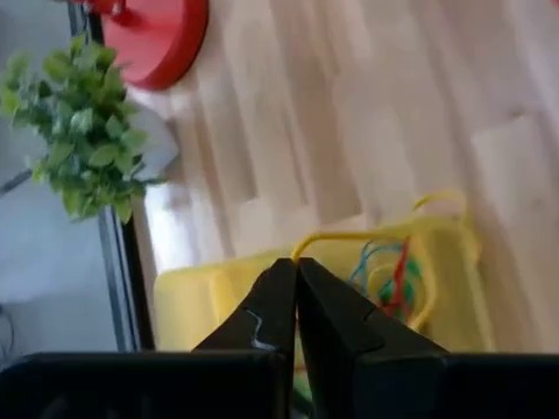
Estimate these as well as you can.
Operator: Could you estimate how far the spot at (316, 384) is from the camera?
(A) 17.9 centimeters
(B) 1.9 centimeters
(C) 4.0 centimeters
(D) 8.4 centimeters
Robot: D
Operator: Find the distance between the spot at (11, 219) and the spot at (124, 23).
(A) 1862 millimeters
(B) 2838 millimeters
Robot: B
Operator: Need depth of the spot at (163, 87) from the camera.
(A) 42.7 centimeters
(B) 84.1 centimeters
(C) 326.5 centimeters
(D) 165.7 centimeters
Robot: A
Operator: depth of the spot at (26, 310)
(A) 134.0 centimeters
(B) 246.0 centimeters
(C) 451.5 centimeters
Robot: B
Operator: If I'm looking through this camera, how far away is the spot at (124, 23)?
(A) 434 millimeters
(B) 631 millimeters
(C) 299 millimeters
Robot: A
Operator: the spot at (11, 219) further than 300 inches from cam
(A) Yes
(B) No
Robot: B
